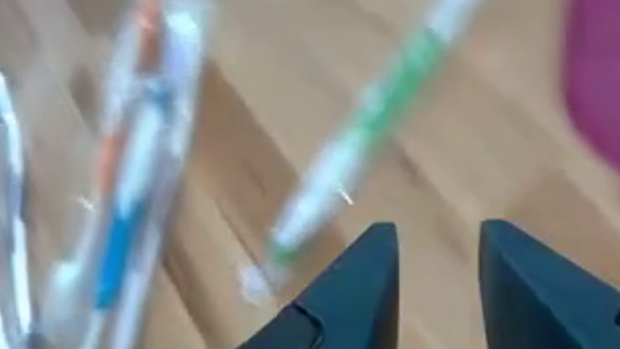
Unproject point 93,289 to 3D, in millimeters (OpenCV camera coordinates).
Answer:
(-111, 59, 358)

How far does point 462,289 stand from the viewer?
24.2 centimetres

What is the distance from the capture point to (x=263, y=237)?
0.301 m

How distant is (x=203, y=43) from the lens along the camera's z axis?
0.343 metres

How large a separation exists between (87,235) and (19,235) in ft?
0.209

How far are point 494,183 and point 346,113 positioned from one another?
76 millimetres

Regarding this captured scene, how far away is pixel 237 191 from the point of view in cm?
31.5

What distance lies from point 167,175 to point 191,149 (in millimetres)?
18

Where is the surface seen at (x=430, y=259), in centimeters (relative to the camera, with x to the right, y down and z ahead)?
(4.7, 3.3, 25.2)

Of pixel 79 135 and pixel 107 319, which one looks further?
pixel 79 135

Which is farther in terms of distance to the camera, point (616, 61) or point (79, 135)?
point (79, 135)

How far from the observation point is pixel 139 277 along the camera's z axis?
0.336 metres

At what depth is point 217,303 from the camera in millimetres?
312

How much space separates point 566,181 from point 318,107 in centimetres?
11.7

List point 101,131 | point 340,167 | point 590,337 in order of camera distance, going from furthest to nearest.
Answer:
point 101,131 > point 340,167 > point 590,337

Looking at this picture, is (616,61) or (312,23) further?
(312,23)

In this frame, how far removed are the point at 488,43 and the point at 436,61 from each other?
23mm

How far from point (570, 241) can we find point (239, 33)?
7.55 inches

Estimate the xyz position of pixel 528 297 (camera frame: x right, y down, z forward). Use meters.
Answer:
(0.026, 0.015, 0.077)

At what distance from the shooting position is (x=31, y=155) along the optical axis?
0.417 meters

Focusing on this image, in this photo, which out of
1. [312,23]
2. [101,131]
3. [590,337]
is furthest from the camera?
[101,131]

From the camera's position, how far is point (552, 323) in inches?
2.76

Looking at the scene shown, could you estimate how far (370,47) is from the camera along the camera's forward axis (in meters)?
0.282
